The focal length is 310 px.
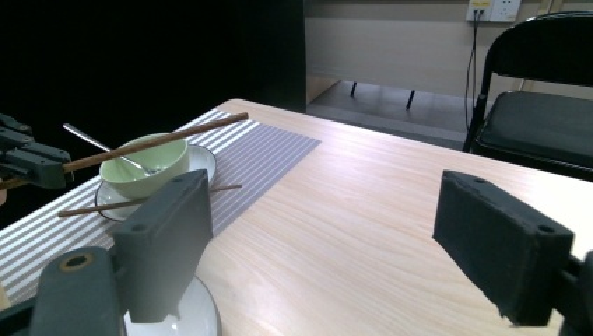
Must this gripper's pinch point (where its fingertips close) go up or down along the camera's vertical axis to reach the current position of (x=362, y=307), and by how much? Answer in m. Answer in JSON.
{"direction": "down", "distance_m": 0.131}

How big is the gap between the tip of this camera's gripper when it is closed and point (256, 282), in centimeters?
25.7

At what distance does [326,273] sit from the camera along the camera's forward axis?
33.2 centimetres

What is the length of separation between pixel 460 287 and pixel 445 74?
1.383m

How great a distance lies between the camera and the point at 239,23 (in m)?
1.577

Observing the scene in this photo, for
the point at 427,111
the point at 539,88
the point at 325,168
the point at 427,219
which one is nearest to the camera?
the point at 427,219

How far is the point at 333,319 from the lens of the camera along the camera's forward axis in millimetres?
291

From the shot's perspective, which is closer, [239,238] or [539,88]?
[239,238]

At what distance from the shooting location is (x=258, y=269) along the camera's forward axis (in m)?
0.347

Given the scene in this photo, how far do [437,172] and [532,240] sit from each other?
40.7cm

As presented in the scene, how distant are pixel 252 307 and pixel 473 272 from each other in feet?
0.893

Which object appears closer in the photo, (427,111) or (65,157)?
(65,157)

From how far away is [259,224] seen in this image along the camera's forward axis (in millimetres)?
401

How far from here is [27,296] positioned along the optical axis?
1.164ft

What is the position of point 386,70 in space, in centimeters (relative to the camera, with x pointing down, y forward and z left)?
(-51.0, 161.3, -48.4)

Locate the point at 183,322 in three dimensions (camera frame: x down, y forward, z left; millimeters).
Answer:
(150, 291, 108)

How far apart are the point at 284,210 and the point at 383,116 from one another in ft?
5.297

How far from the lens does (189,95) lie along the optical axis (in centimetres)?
157.2

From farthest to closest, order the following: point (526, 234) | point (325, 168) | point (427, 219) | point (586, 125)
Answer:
point (586, 125) > point (325, 168) > point (427, 219) > point (526, 234)

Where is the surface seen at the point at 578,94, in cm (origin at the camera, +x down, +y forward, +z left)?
(-27.4, 114.7, -107.3)

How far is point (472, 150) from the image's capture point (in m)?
0.929

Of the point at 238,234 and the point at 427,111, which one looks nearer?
the point at 238,234

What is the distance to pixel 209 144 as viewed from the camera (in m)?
0.580

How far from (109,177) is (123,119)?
1032 mm

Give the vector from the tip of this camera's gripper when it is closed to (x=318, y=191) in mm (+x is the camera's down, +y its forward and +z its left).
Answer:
(29, 327, -24)

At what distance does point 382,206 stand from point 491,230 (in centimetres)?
33.3

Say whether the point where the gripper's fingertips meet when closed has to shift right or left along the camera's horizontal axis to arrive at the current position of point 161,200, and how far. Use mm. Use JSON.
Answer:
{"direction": "left", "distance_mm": 43}
